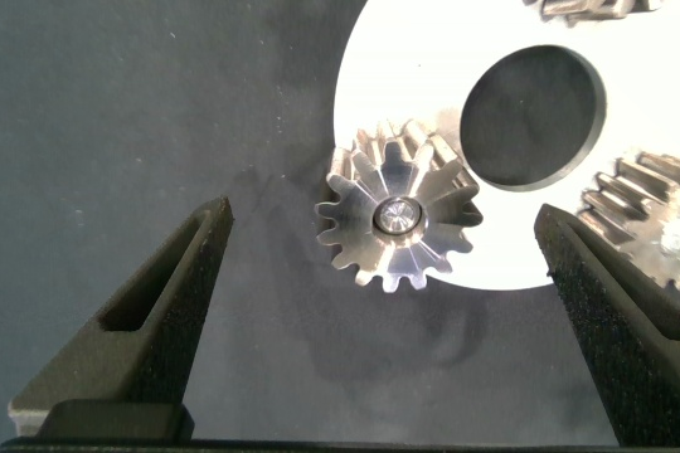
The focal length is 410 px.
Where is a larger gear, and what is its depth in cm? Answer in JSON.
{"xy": [397, 206], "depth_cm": 11.4}
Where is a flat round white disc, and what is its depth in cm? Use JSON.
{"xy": [413, 87], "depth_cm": 14.1}
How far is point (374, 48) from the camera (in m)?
0.135
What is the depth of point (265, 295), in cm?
18.2
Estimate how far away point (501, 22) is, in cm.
13.2
